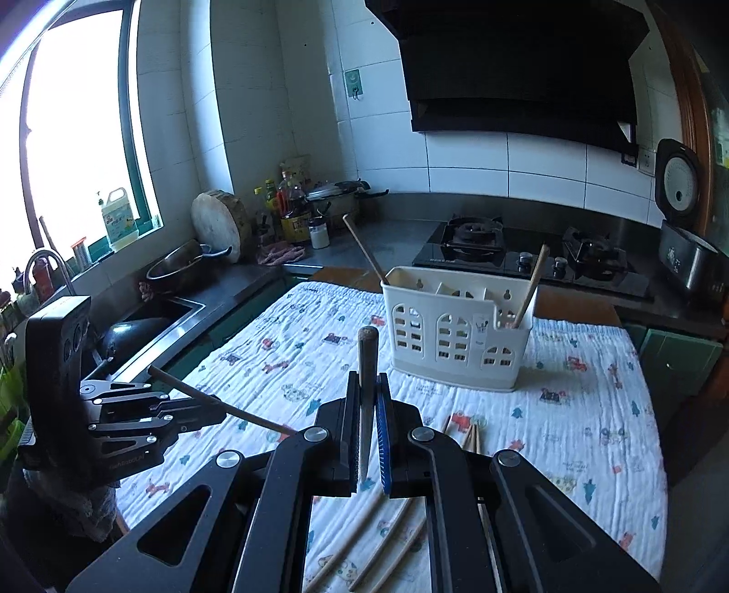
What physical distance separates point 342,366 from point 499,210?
90.2 cm

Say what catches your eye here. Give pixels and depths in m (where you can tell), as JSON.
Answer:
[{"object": "rice cooker", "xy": [684, 228]}, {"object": "two-burner gas hob", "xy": [529, 253]}, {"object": "black extractor hood", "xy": [520, 69]}, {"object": "lidded pot", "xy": [335, 196]}, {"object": "sink", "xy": [151, 315]}, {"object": "round wooden chopping block", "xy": [219, 226], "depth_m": 0.888}]

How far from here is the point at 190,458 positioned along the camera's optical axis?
11.77 inches

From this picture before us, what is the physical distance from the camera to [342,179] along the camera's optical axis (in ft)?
3.984

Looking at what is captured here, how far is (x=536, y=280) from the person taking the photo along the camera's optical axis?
223 mm

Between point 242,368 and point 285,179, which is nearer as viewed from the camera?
point 242,368

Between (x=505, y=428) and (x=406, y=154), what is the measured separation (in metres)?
1.077

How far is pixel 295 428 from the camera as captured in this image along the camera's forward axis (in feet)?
1.128

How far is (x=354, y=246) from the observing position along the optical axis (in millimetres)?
946

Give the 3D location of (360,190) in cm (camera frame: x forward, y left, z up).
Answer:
(108.3, 1.1, 49.2)

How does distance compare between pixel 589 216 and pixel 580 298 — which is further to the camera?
pixel 589 216

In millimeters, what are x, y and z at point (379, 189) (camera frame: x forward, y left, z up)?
(1168, -71, 541)

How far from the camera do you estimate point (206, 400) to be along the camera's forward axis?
0.624 feet

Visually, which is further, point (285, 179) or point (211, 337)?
point (285, 179)

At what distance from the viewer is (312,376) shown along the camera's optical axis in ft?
1.409

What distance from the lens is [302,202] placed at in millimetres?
987

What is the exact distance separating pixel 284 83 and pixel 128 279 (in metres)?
1.146

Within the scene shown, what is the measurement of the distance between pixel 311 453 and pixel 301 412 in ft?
1.055
